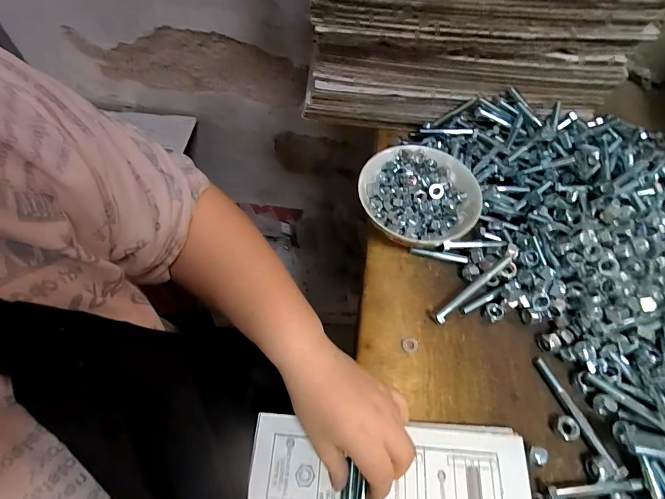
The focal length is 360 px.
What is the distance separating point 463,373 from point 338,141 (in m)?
0.680

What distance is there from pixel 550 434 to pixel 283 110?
76.7 centimetres

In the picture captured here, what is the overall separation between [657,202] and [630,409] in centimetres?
23.0

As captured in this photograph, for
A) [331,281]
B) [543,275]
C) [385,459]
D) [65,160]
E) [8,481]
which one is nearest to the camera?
[8,481]

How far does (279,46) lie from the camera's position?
709mm

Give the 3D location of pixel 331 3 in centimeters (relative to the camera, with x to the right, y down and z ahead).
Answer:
(-0.1, -26.3, 39.1)

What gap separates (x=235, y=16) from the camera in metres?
0.649

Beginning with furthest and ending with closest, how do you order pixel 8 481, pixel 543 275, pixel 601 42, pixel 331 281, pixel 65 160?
pixel 331 281 > pixel 601 42 > pixel 543 275 > pixel 65 160 > pixel 8 481

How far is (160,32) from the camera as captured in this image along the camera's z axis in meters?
0.713

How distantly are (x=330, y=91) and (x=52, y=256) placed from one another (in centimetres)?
40.1

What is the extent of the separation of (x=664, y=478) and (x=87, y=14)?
1080 mm

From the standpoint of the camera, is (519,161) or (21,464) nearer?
(21,464)

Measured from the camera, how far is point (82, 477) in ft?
0.508

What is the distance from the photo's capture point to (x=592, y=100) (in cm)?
48.6

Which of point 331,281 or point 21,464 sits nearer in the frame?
point 21,464

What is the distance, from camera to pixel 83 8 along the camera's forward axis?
709 millimetres

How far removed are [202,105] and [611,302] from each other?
2.786 feet

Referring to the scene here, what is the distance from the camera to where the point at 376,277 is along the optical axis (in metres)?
0.406

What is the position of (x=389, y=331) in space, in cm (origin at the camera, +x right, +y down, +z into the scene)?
(5.9, 8.4, 37.4)

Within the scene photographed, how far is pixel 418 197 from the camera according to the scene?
420 mm

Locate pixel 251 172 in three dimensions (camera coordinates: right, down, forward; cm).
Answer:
(-23.0, -21.9, 103.8)

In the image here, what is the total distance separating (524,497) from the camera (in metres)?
0.296

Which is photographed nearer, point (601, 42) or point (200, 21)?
point (601, 42)
